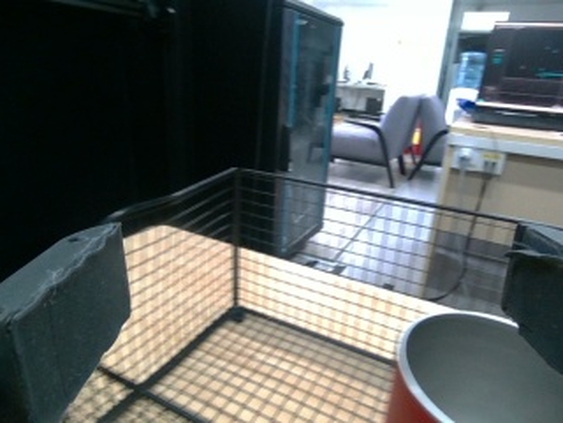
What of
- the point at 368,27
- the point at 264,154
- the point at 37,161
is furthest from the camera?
the point at 368,27

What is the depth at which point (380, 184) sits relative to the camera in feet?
10.863

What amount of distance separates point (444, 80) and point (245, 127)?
11.981 ft

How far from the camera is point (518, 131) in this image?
1.467 metres

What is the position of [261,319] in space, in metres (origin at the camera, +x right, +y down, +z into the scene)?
(-0.022, 0.118, 0.418)

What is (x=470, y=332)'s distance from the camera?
19.8cm

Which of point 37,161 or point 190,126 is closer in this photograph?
point 37,161

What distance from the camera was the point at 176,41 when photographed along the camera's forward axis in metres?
1.339

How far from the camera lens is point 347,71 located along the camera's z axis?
15.263ft

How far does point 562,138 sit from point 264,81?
1069 mm

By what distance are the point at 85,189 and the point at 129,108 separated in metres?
0.328

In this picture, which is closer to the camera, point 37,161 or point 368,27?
point 37,161

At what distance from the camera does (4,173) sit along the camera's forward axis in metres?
1.054

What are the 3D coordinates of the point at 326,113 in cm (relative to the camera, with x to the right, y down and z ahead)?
(22.7, -49.4, 193.4)

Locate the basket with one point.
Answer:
(236, 230)

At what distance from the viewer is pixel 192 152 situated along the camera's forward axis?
152.2 centimetres

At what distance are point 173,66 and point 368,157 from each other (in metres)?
2.346

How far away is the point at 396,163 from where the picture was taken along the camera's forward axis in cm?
372.3

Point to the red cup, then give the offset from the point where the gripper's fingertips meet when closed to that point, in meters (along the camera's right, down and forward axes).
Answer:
[474, 374], offset (0.093, 0.080, 0.090)
